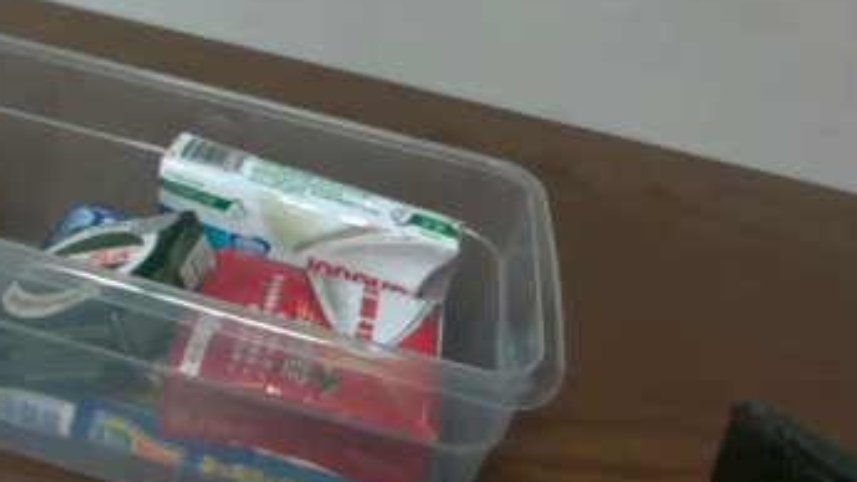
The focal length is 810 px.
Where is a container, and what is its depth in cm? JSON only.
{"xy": [50, 122], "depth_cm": 35.1}
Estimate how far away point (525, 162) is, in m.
0.54
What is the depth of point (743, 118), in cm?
57.9
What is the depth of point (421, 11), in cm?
58.2
